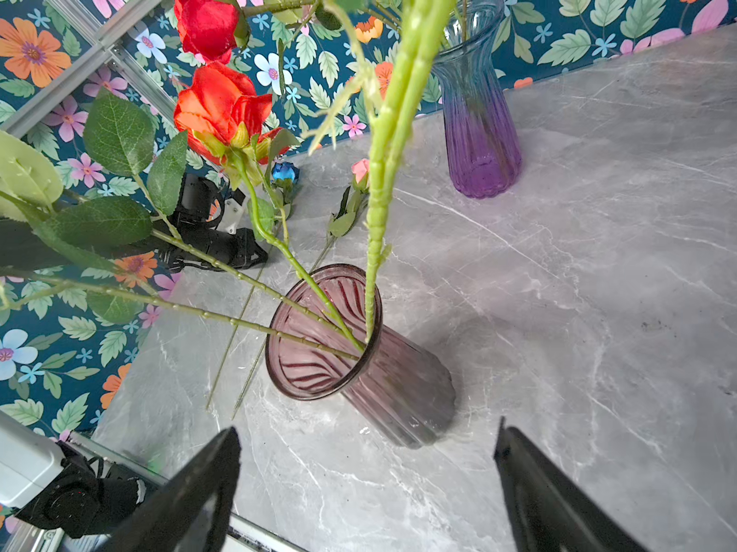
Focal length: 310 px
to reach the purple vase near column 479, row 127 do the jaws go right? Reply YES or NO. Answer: YES
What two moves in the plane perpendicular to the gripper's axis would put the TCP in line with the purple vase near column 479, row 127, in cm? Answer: 15.0cm to the right and 5.7cm up
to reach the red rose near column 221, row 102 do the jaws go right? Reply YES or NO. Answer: NO
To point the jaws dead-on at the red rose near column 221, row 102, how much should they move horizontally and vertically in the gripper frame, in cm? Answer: 9.6cm to the left and 8.6cm up
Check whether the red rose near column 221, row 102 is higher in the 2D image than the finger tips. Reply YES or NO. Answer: YES
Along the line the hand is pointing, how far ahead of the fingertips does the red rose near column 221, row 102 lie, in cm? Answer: approx. 17.3cm
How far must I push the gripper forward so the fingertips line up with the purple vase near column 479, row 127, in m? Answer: approx. 0.370m
